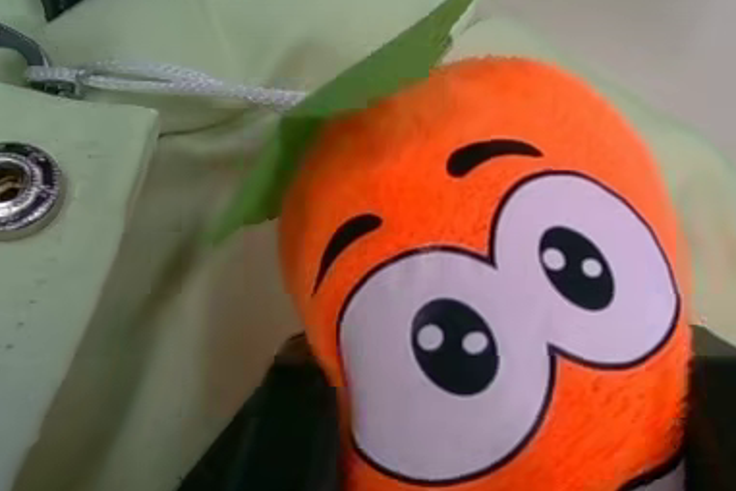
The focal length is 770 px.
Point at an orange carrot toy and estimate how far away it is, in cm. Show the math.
Location: (487, 254)
Edge pixels: (340, 402), (683, 387)
Size in pixels = sqrt((683 - 340)**2 + (402 - 387)**2) = 343 px
True size ~ 3.2 cm
Depth = focal length * true size / size in pixels = 770 * 3.2 / 343 = 7.2 cm
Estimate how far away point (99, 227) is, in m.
0.088
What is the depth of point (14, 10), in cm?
11.7
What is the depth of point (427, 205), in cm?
7.4
